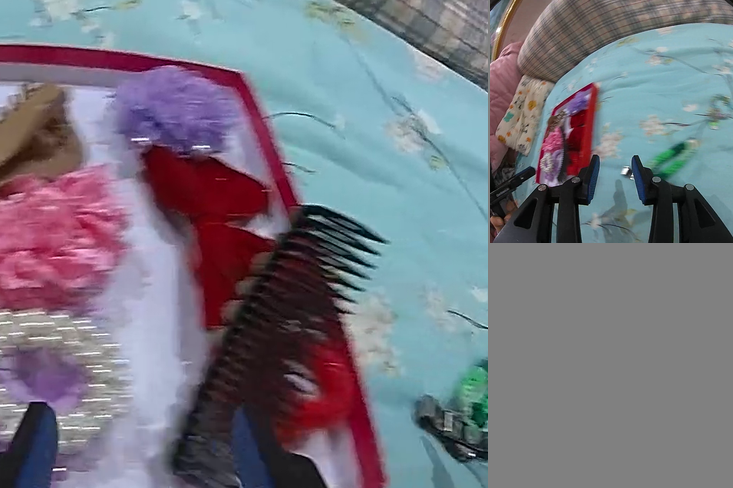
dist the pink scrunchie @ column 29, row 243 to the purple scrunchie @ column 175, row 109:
13 cm.
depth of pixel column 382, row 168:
39 cm.
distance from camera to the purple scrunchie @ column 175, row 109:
27 cm.
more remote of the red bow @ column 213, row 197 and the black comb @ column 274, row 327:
The red bow.
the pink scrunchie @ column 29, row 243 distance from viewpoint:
18 cm.
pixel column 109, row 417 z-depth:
15 cm.
